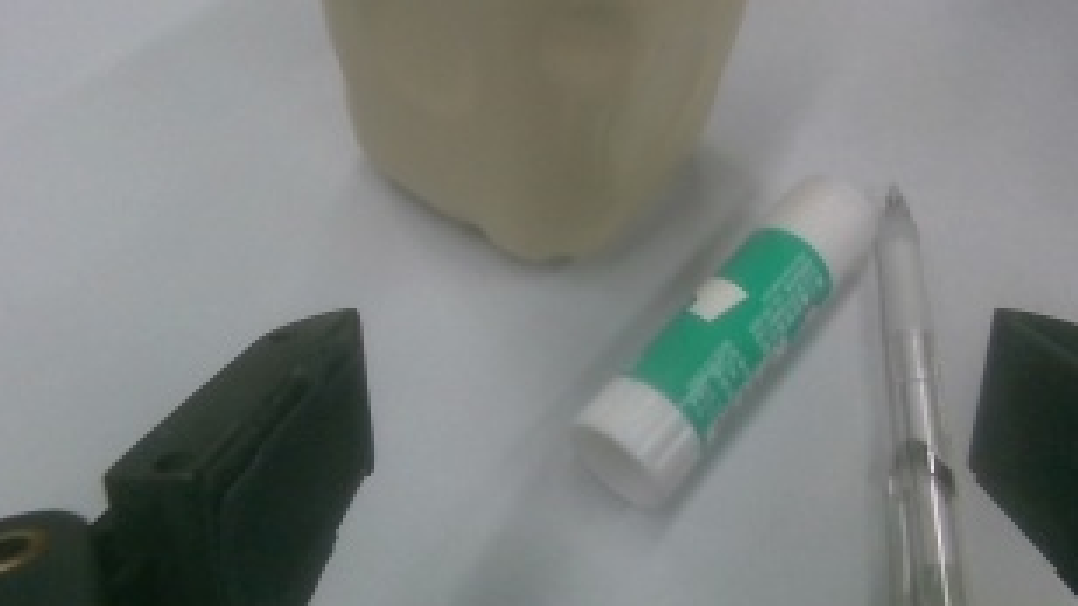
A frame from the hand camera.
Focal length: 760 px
Prompt: the glue stick located at <649, 425> how wide
Give it in metres. Roughly is fine. Leave out the unit.
Response: 0.02

